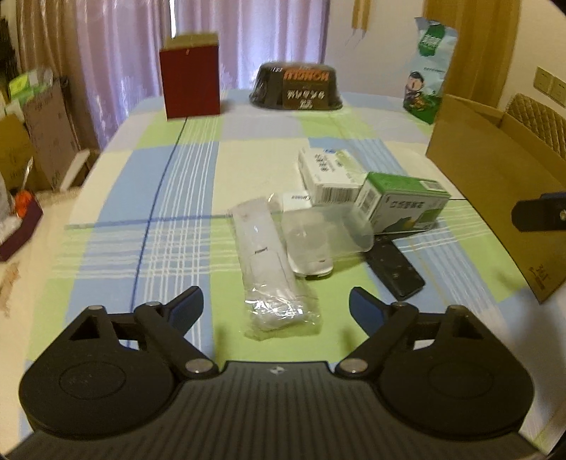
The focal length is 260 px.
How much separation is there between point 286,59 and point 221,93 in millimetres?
933

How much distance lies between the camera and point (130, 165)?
346 mm

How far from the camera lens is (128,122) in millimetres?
453

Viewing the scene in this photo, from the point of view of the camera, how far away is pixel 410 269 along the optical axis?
22.8 centimetres

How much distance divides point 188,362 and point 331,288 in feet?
0.593

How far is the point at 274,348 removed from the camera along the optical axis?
0.606 feet

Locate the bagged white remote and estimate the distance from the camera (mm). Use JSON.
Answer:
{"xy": [264, 254], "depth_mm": 223}

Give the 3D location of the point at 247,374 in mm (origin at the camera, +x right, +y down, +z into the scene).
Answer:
(-7, 36, 57)

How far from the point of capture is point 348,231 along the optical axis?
235mm

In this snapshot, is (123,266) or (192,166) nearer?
(123,266)

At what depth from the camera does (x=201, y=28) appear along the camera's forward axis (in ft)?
3.477

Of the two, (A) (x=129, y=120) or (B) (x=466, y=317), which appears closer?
(B) (x=466, y=317)

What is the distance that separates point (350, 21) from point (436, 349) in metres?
1.273

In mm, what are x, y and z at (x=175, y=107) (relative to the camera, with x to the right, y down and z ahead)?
(-192, -225, 439)

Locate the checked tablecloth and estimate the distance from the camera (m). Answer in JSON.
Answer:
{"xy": [148, 197], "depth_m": 0.299}

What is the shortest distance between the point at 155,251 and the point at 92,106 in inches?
59.49

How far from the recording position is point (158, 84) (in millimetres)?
1207

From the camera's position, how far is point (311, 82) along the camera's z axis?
0.482 metres

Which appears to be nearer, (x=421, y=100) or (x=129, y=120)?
(x=129, y=120)
